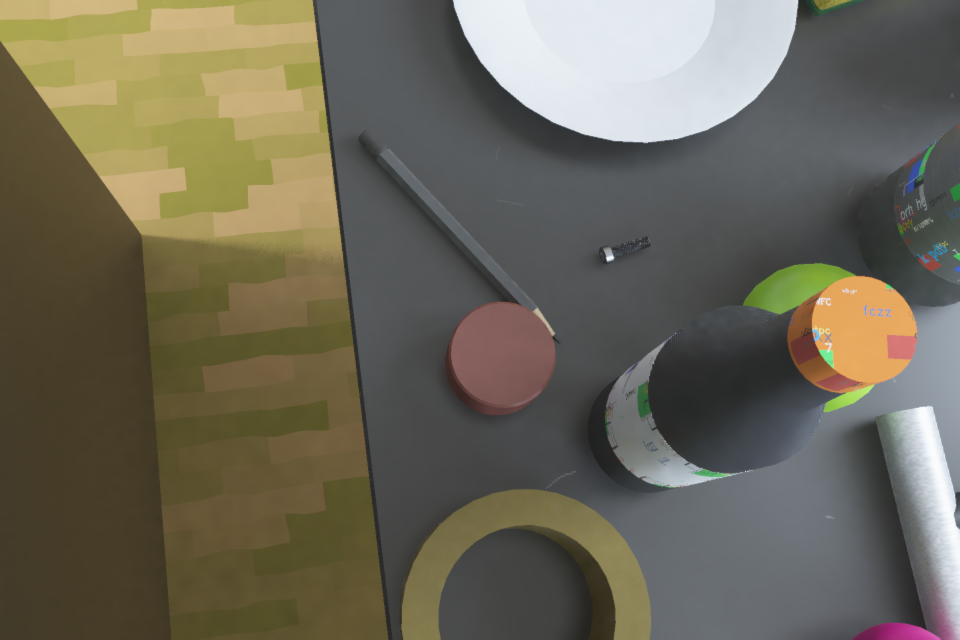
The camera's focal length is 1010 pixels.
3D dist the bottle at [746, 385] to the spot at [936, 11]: 36 cm.
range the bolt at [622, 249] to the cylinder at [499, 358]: 9 cm.
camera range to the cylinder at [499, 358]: 47 cm.
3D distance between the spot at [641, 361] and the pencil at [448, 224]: 13 cm.
